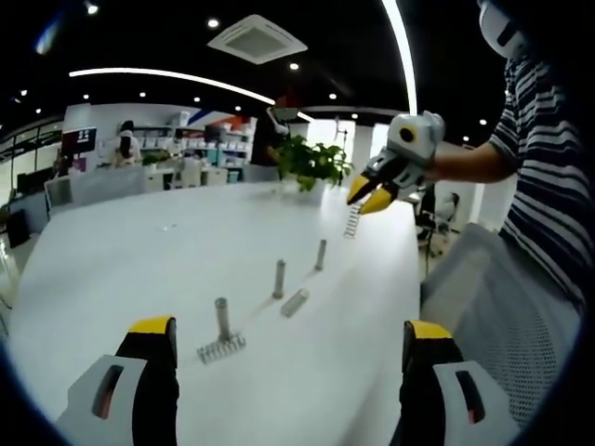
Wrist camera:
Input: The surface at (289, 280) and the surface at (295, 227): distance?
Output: That's roughly 278 millimeters.
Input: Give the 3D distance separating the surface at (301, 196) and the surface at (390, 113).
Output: 4392 millimeters or so.
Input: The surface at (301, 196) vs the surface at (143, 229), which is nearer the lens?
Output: Looks like the surface at (143, 229).
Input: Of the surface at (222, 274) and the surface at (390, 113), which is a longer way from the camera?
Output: The surface at (390, 113) is deeper.
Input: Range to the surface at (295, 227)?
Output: Looks like 583 millimeters.
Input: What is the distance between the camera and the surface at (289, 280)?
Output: Maybe 321 millimeters.
